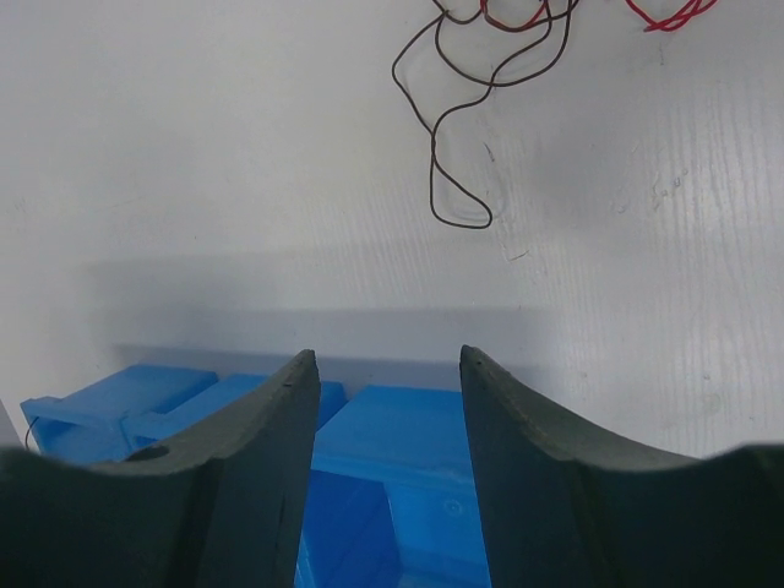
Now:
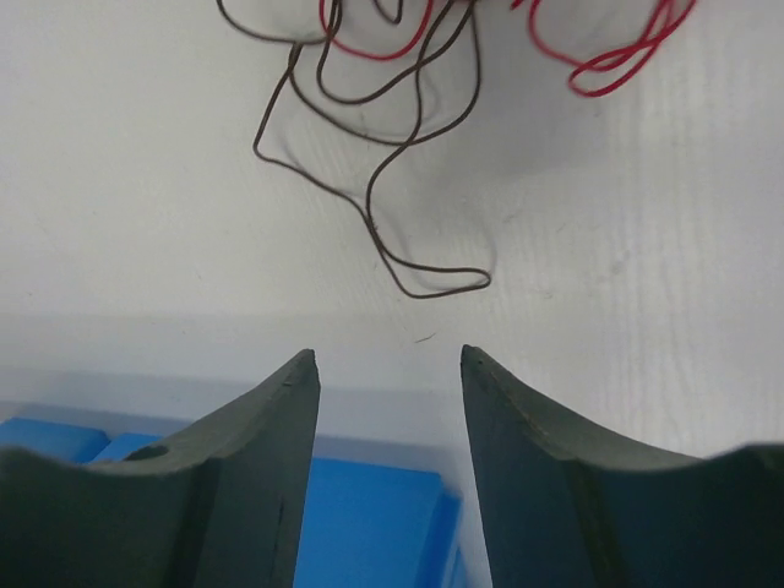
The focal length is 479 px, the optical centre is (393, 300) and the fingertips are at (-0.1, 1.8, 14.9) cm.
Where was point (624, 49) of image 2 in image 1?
[683, 15]
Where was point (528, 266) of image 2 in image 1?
[605, 185]
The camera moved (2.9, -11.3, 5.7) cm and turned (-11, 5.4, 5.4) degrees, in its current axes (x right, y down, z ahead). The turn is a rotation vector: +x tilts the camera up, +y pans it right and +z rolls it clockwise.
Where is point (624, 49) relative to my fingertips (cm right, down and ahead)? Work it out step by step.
Same point in image 1: (683, 15)
Lens distortion: small
Corrected for the turn = (683, 15) rotated by (11, -5.4, -5.4) degrees = (628, -135)
Disparity in y = -135 - 49 = -184 px
Pixels from centre = -135 - 300 = -435 px
Depth = (focal length * move down - pixels from centre * move ahead) / disparity = (479 * (-11.3) - (-435) * 5.7) / (-184) = (-5412.7 - (-2479.5)) / (-184) = -2933.2 / (-184) = 15.9 cm
Right of the camera = (x - centre x) * depth / focal length = (624 - 393) * 15.9 / 479 = 7.7 cm
Down from the camera = (y - centre y) * depth / focal length = (49 - 300) * 15.9 / 479 = -8.3 cm
From the fingertips = (right, down, depth) - fingertips = (7.7, -8.3, 15.9) - (-0.1, 1.8, 14.9) = (7.8, -10.1, 1.0) cm
Between the fingers? no
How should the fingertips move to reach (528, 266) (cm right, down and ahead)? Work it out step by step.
Same point in image 1: (605, 185)
Lens distortion: small
Corrected for the turn = (605, 185) rotated by (11, -5.4, -5.4) degrees = (549, 69)
Disparity in y = 69 - 266 = -197 px
Pixels from centre = 69 - 300 = -231 px
Depth = (focal length * move down - pixels from centre * move ahead) / disparity = (479 * (-11.3) - (-231) * 5.7) / (-197) = (-5412.7 - (-1316.7)) / (-197) = -4096 / (-197) = 20.8 cm
Right of the camera = (x - centre x) * depth / focal length = (528 - 393) * 20.8 / 479 = 5.9 cm
Down from the camera = (y - centre y) * depth / focal length = (266 - 300) * 20.8 / 479 = -1.5 cm
From the fingertips = (right, down, depth) - fingertips = (5.9, -1.5, 20.8) - (-0.1, 1.8, 14.9) = (6.0, -3.3, 5.9) cm
Between the fingers? no
